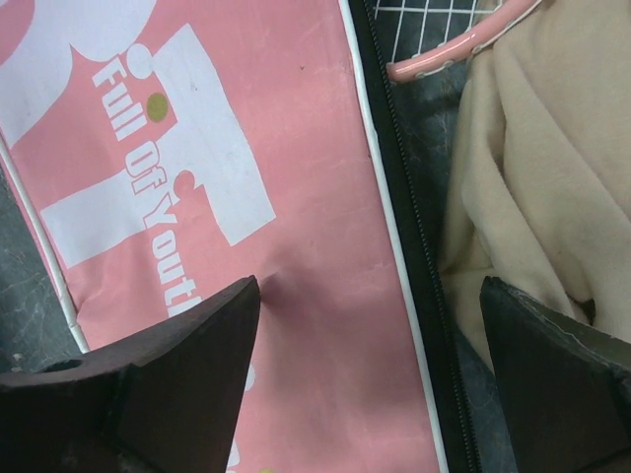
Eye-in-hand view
**Question:** If this photo were printed and then turned round through a half circle, which side would the pink cover at column 169, row 110 be on, left or right?
**Answer:** right

**Question:** Say someone nudges the pink cover at column 169, row 110 straight away from the middle of the picture. Would it slide left or right?
**Answer:** left

